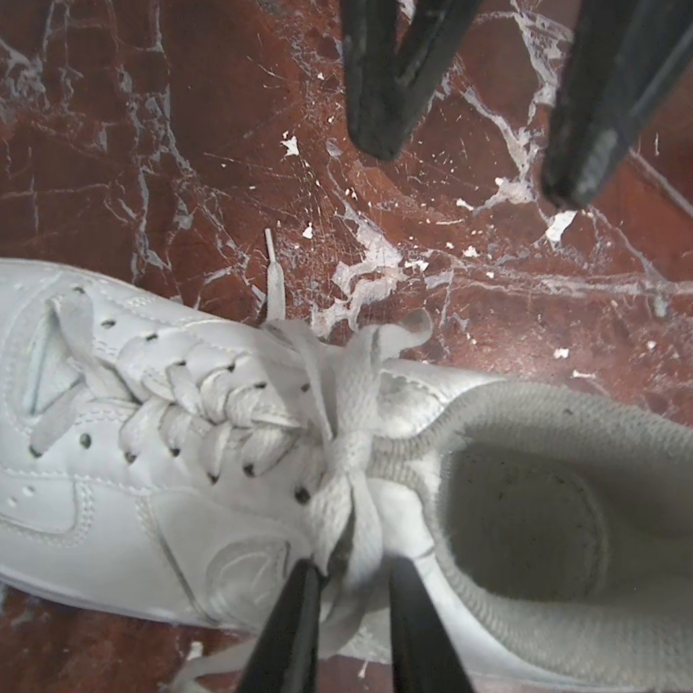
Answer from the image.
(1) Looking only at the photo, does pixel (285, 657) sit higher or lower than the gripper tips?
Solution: lower
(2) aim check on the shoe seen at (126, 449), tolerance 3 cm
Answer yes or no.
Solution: no
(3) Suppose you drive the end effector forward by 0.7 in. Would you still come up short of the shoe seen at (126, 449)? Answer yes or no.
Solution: yes
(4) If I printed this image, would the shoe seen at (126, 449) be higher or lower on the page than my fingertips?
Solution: higher
